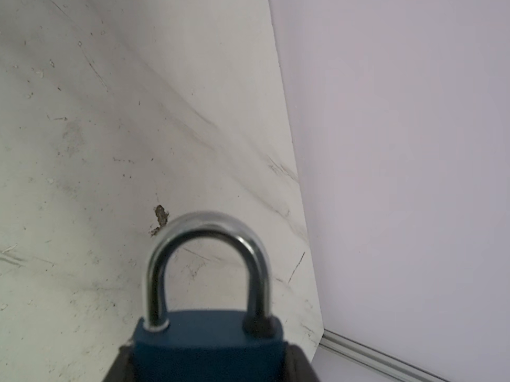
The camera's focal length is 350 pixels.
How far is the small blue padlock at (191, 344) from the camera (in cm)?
8.3
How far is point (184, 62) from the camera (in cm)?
34.5
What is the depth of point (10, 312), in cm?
24.3
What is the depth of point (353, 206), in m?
0.593
